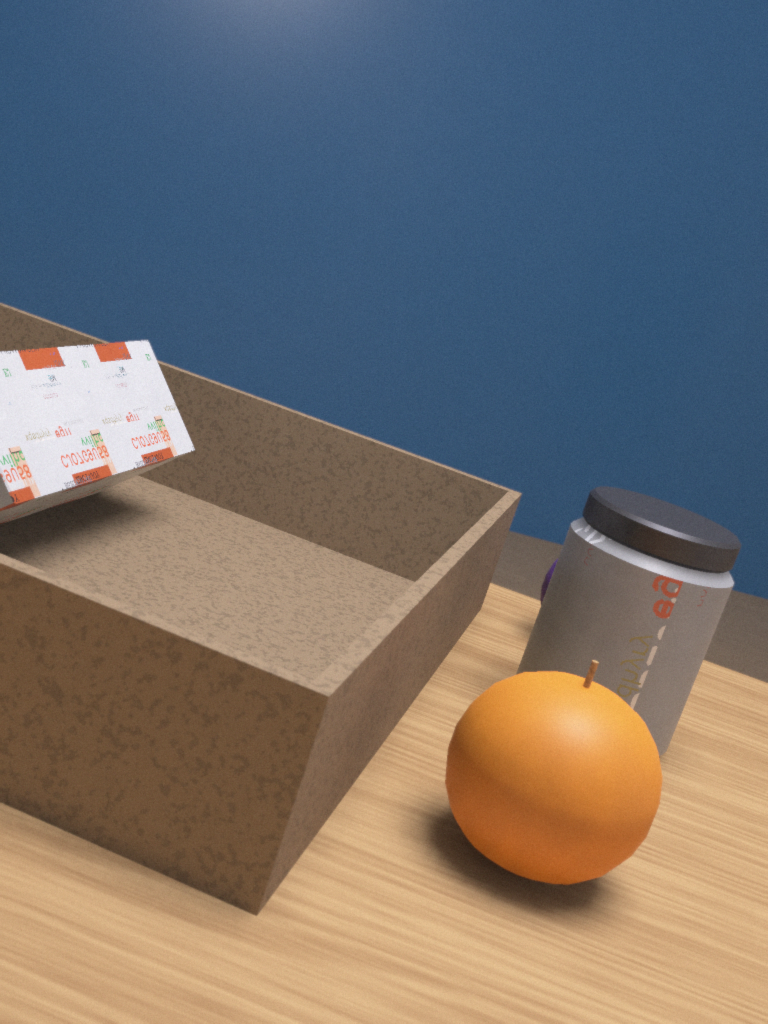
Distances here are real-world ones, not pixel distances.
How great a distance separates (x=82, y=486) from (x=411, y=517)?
0.727 ft

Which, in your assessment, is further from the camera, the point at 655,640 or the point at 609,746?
the point at 655,640

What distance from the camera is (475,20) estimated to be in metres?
3.524

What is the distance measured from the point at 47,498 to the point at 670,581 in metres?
0.287

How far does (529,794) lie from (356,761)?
0.076 metres

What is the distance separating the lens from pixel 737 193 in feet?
12.448

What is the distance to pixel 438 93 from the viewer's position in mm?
3565

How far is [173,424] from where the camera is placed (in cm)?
71.0

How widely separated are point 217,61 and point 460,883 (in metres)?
3.315

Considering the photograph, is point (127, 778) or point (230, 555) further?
point (230, 555)

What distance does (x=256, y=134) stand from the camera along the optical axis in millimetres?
3515

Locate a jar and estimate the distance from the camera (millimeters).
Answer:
(635, 602), 578 millimeters

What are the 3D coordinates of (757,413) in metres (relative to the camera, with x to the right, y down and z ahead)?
(1.169, -0.308, 4.013)

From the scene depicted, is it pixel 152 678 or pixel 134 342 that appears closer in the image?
pixel 152 678

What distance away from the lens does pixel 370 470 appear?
2.519 feet

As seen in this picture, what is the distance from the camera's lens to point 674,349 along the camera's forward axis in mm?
3904

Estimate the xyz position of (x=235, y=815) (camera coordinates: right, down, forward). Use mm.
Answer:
(-45, 91, 386)

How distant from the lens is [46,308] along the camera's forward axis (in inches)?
139.97
